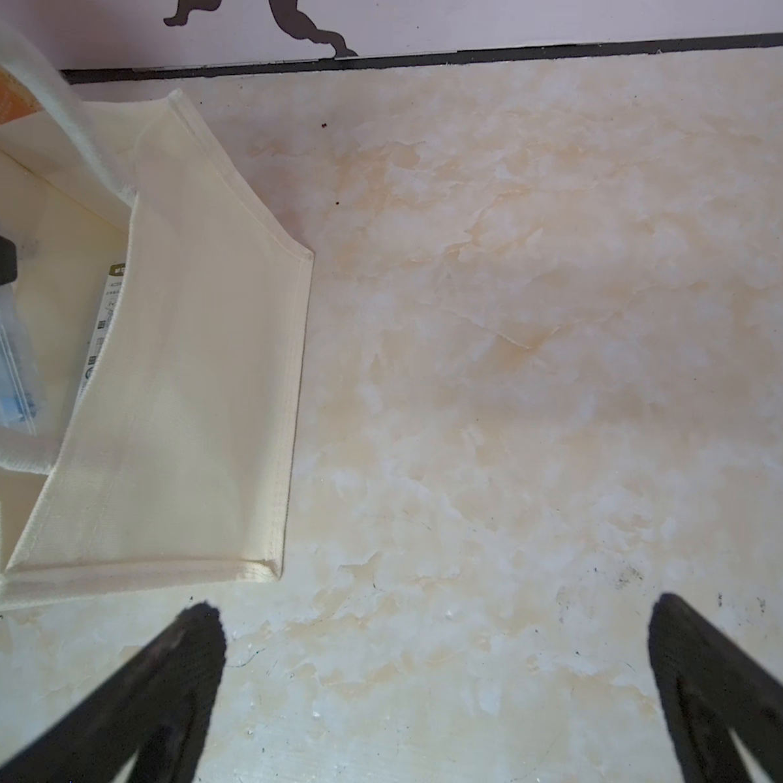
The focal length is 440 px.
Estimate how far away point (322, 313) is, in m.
0.35
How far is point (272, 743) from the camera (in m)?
0.26
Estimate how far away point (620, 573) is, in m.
0.28
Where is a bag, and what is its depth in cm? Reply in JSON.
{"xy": [140, 501], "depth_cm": 20.8}
